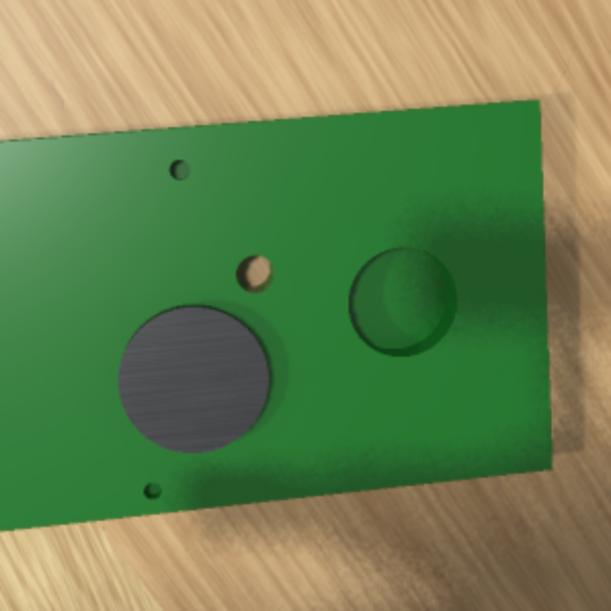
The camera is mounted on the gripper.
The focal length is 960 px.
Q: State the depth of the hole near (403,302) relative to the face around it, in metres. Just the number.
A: 0.012
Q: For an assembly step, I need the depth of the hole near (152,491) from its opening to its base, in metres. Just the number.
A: 0.005
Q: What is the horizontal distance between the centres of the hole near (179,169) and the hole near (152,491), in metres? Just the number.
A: 0.102
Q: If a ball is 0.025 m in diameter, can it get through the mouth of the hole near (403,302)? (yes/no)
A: Yes
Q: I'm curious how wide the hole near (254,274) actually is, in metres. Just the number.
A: 0.012
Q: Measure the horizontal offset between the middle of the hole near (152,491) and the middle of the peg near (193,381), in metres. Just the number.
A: 0.039
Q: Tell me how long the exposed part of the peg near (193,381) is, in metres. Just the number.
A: 0.006
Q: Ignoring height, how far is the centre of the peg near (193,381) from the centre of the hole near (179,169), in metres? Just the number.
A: 0.064
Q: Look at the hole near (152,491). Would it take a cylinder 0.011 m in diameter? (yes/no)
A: No
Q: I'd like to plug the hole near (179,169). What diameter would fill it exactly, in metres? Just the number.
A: 0.006
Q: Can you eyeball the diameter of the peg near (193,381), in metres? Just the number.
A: 0.046
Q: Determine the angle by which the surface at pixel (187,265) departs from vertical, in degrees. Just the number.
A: 90
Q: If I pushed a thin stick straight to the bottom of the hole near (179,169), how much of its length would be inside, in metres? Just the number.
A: 0.006
